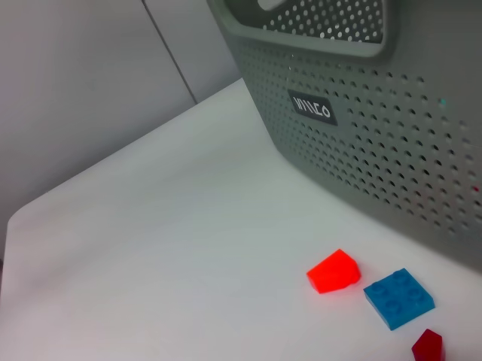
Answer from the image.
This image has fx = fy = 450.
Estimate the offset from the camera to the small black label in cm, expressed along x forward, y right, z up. [31.7, 4.7, 5.3]
